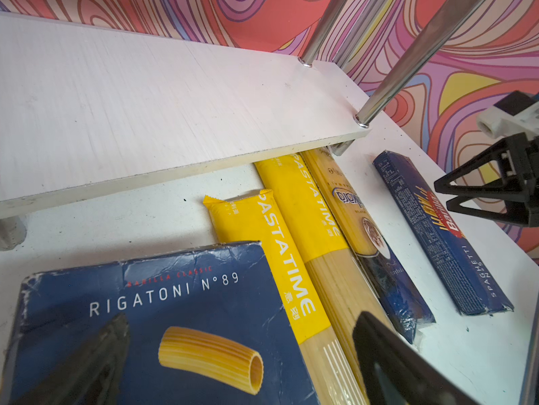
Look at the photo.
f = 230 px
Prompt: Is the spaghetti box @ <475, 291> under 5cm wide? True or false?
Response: false

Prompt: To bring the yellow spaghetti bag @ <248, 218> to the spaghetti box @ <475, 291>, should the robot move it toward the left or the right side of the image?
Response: right

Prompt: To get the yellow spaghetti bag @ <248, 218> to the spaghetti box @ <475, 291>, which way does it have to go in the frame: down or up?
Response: down

